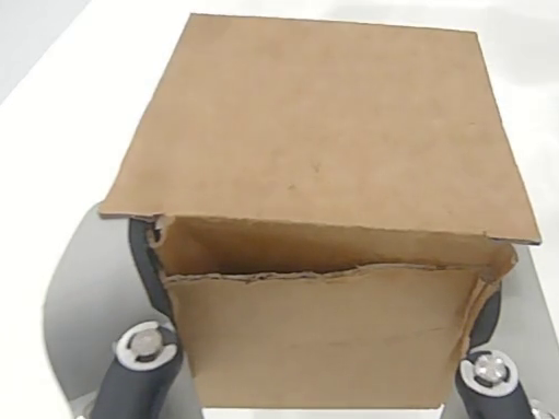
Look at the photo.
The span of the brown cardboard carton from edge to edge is 0.08 meters.
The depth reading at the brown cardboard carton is 0.11 meters.
